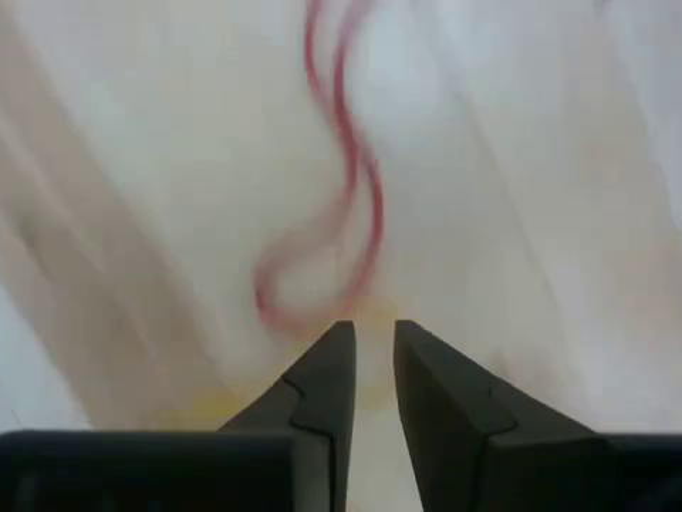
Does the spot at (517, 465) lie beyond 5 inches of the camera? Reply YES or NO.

NO

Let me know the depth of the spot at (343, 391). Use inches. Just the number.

2.8

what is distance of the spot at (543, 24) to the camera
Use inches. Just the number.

5.0

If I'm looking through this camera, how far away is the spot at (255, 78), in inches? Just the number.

4.7

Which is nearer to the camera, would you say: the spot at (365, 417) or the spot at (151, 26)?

spot at (151, 26)

